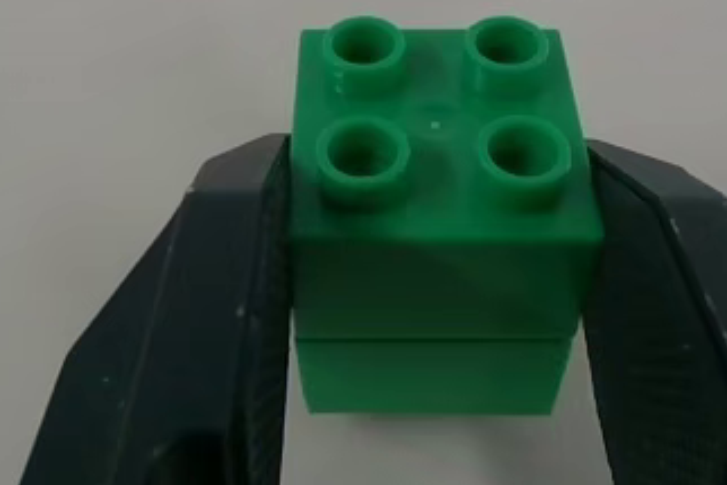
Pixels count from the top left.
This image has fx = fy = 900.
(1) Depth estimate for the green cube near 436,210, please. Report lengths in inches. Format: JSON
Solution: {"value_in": 3.4}
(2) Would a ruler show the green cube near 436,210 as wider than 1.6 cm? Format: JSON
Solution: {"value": true}
